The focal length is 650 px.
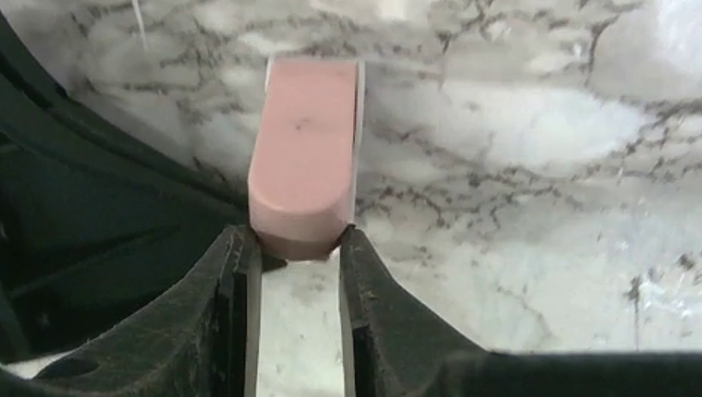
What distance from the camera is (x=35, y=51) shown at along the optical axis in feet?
0.727

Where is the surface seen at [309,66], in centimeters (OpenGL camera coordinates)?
(-1.1, 3.4, -16.3)

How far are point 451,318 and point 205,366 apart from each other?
146mm

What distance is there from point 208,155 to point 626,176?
131 millimetres

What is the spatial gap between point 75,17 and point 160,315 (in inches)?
6.27

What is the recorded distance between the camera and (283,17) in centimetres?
19.8

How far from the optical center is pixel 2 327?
170 millimetres

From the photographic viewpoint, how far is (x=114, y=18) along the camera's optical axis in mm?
211

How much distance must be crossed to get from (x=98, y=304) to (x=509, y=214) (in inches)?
4.95

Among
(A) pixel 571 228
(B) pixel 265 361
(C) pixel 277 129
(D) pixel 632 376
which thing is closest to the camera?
(D) pixel 632 376

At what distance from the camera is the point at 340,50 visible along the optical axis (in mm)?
197

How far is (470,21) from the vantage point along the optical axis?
18.7 cm

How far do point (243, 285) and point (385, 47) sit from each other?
10.7 cm

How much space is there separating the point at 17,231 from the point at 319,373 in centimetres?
11.2

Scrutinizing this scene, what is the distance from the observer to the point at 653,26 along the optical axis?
176 millimetres

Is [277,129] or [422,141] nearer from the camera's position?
[277,129]

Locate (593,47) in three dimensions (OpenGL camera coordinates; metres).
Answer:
(0.067, 0.042, -0.181)

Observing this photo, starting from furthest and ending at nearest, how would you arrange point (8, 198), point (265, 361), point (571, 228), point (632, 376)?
point (265, 361) > point (571, 228) > point (8, 198) > point (632, 376)

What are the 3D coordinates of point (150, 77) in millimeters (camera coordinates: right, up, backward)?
(-68, 41, -214)

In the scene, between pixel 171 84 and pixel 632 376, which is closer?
pixel 632 376

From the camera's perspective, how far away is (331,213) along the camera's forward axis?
13.2cm

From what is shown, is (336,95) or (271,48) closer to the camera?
(336,95)

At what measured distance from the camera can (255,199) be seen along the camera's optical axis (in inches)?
5.22
